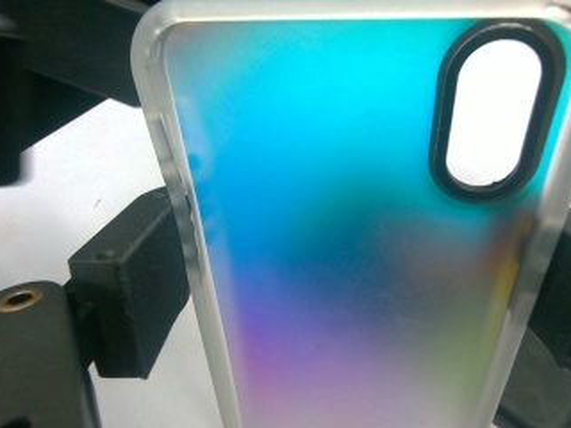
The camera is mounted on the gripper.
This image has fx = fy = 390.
### How far from the camera would you say the surface at [38, 145] is (centimeters)? Round it. Digits only.
41

### Depth to the surface at [562, 332], please. Use centimeters. Round it. Digits only.
7

### Distance of the surface at [79, 173] from the lens (centimeters)? Round it. Digits only.
36

### Say whether the surface at [41, 32] sits closer to the lens than the surface at [496, 156] does. Write 1 for yes and 0 for no.
1

### In this image, is the surface at [277, 289] over 20 cm away from the camera? Write 1 for yes and 0 for no.
0

